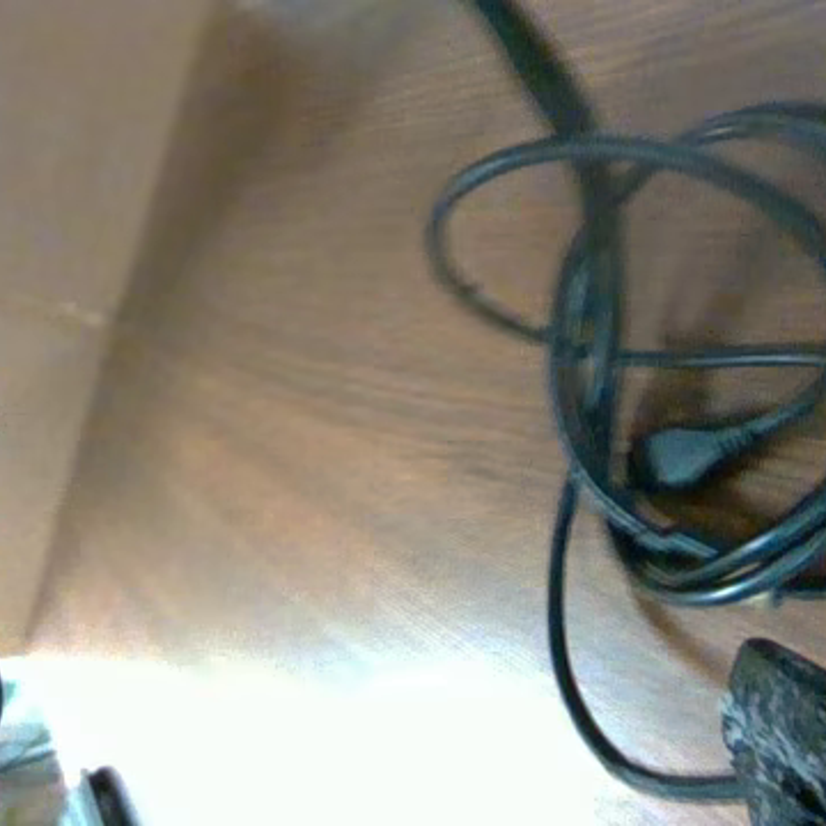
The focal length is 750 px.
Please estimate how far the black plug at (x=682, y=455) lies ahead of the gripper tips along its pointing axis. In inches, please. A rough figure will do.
approx. 5 inches
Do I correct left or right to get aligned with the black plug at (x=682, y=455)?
right
